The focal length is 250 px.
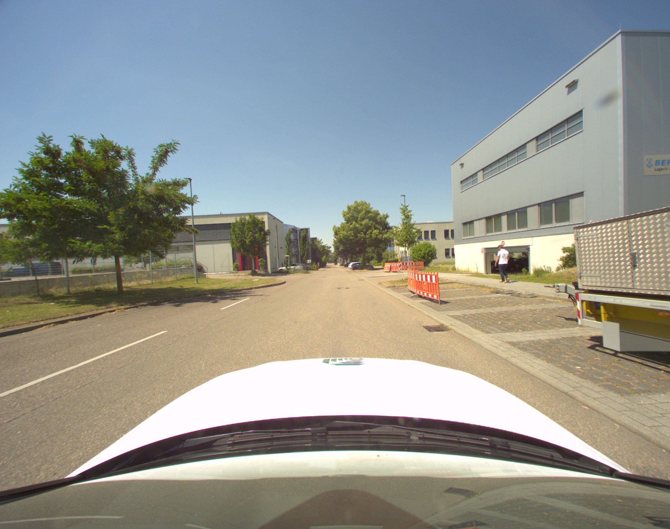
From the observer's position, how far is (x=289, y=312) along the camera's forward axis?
8571 millimetres

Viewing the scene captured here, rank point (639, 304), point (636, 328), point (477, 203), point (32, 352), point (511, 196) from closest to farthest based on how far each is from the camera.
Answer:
1. point (639, 304)
2. point (636, 328)
3. point (32, 352)
4. point (511, 196)
5. point (477, 203)

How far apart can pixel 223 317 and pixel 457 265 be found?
28959mm

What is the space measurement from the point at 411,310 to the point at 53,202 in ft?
47.9

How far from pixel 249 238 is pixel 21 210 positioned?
81.4 feet

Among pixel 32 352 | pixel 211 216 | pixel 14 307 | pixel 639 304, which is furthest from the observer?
pixel 211 216

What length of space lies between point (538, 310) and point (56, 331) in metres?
13.0

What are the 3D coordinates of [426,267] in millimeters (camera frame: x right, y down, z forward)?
(10851, 561, 31258)

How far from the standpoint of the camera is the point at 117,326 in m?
7.13

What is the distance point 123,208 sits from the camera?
10561 millimetres

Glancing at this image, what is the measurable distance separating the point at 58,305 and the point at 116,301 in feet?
5.45

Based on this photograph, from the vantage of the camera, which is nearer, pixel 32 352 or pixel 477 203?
pixel 32 352

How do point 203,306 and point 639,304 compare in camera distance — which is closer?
point 639,304

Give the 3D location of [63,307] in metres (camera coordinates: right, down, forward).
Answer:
(-10.29, 1.62, 9.33)

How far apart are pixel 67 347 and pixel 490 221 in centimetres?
2919

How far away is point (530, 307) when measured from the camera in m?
7.27

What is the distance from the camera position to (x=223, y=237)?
131 feet

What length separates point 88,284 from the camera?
1326cm

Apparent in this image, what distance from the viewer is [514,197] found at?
20.6 metres

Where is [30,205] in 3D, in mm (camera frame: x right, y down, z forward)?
(-10949, -2005, 8865)

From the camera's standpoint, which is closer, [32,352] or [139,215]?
[32,352]

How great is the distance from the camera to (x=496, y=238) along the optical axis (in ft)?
76.2

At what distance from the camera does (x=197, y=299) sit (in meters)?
12.5
